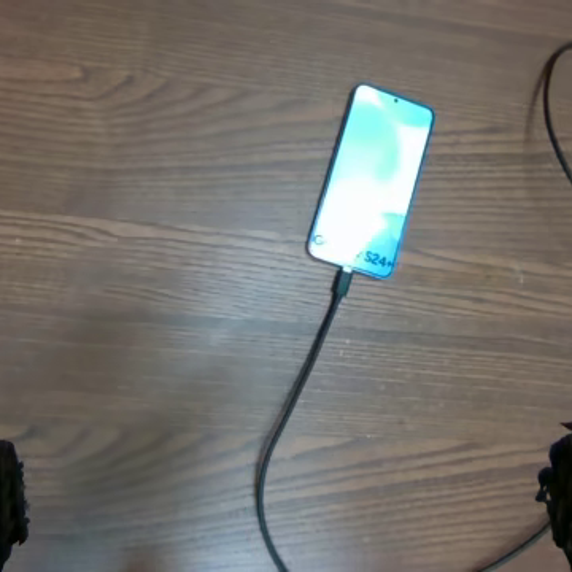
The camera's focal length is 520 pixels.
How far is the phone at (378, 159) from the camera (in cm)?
45.6
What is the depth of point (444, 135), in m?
0.461
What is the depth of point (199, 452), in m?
0.407
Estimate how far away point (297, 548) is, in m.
0.414
